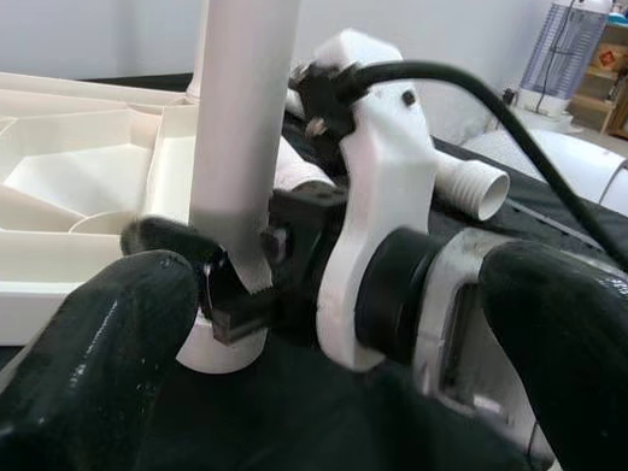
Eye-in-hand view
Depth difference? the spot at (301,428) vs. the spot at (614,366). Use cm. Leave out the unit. 15.0
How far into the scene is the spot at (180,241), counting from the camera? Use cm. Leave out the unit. 17.5
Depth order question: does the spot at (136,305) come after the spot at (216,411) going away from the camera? No.
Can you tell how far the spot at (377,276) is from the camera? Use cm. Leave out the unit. 15.4
